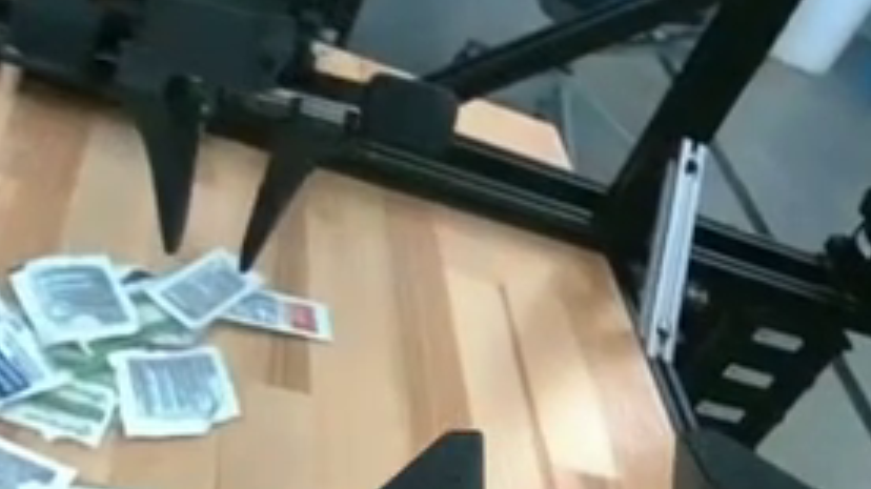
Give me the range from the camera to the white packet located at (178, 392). approximately 46.7 centimeters
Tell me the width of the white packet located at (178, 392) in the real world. approximately 5.1 centimeters
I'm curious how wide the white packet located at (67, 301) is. approximately 4.7 centimeters
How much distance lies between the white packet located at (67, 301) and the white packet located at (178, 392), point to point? approximately 7.1 centimeters
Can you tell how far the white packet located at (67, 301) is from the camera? approximately 47.9 centimeters
